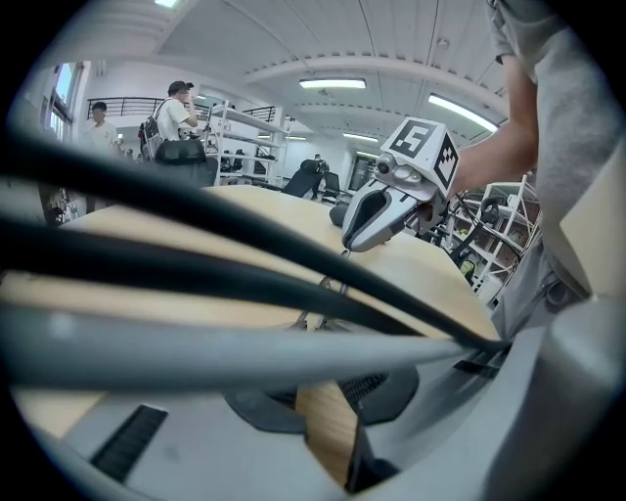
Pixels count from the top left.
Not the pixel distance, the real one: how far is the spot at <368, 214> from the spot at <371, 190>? Best guess: 3.7cm.
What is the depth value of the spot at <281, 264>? About 20.3cm.
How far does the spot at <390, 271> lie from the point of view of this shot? Looks like 25.6cm.
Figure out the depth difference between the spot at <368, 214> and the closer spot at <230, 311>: 9.1cm behind.
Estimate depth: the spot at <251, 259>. Depth: 19.9cm.
